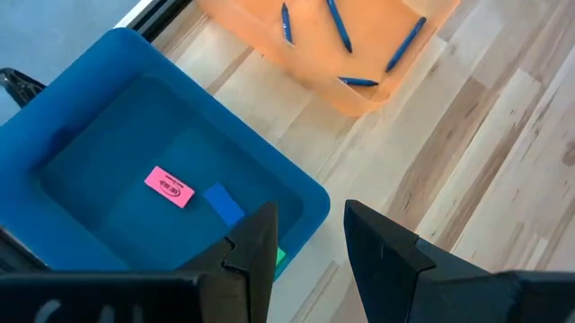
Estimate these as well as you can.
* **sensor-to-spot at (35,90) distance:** 30.1 cm
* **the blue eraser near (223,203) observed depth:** 29.9 cm
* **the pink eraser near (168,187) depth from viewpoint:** 29.4 cm
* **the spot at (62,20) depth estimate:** 114.2 cm
